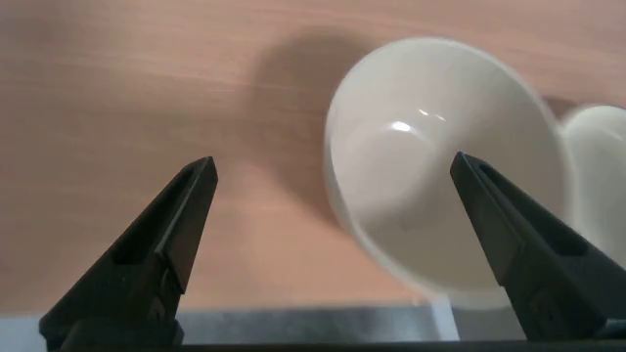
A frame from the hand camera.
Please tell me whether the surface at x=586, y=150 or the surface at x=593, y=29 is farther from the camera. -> surface at x=593, y=29
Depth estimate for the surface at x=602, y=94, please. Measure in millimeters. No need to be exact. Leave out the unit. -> 298
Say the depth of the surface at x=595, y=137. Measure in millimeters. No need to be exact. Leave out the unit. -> 263
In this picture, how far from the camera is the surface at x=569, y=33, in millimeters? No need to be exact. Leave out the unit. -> 308
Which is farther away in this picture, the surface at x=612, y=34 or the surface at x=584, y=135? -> surface at x=612, y=34
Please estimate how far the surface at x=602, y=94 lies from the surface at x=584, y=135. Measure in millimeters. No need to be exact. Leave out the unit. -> 77
